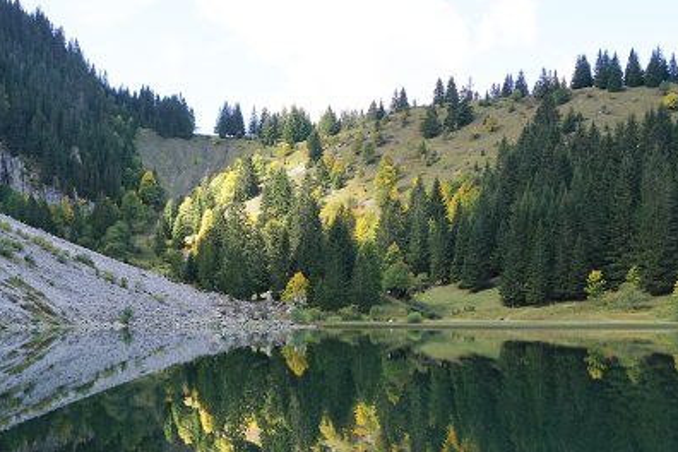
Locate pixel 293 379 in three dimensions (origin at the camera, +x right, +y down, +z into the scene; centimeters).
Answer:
(-266, 891, 4392)

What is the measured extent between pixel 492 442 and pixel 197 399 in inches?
598

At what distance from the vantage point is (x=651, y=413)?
29.7m

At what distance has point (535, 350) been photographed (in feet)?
206

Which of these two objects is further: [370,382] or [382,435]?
[370,382]

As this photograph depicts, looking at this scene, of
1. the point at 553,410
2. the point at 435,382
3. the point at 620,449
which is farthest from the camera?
the point at 435,382

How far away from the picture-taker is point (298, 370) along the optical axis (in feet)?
160

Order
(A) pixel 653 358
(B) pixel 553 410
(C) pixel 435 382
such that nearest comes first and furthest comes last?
(B) pixel 553 410 < (C) pixel 435 382 < (A) pixel 653 358

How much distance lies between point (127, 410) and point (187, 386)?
27.8ft

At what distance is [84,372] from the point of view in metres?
42.6

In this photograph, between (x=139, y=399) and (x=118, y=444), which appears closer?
(x=118, y=444)

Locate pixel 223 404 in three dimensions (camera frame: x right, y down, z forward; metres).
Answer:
(-5.22, 8.07, 33.67)

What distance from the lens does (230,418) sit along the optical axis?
3021cm

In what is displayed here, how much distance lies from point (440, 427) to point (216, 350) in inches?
1588

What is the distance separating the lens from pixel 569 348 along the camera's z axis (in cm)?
6357

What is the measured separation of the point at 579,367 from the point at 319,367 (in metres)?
16.1

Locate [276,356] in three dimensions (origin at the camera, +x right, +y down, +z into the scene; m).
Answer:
(-4.97, 10.35, 59.70)

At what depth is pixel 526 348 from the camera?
6513cm

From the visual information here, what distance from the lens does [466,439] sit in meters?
25.7

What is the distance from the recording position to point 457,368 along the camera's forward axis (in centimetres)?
4806

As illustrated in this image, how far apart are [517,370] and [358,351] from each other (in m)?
19.9

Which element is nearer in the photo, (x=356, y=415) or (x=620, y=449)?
(x=620, y=449)

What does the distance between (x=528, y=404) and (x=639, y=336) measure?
169ft
